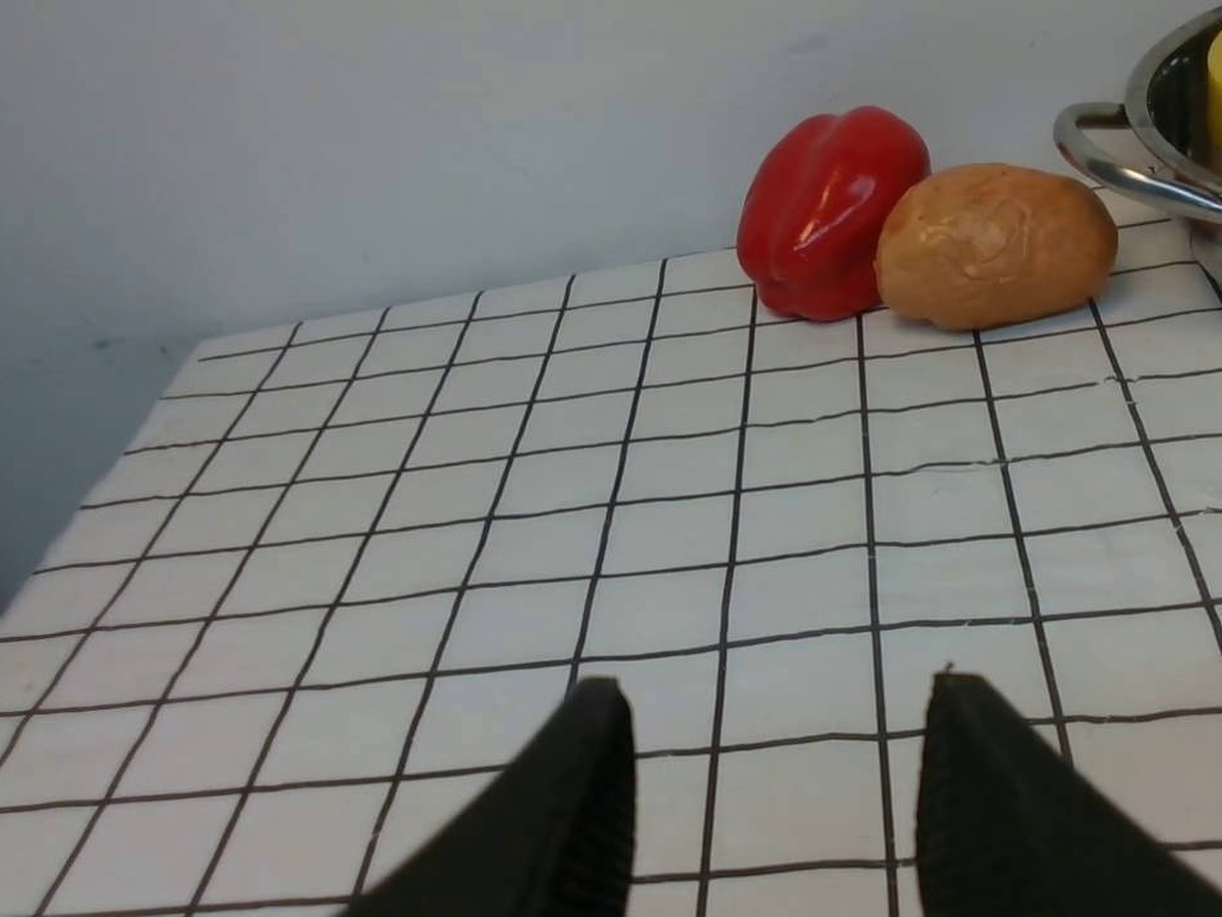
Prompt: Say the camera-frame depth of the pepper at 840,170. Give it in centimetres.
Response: The camera is 45.3 centimetres from the pepper at 840,170.

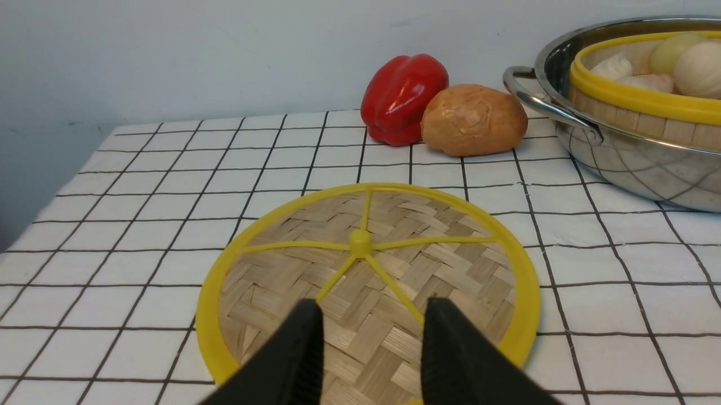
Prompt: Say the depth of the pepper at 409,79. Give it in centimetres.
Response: The camera is 45.5 centimetres from the pepper at 409,79.

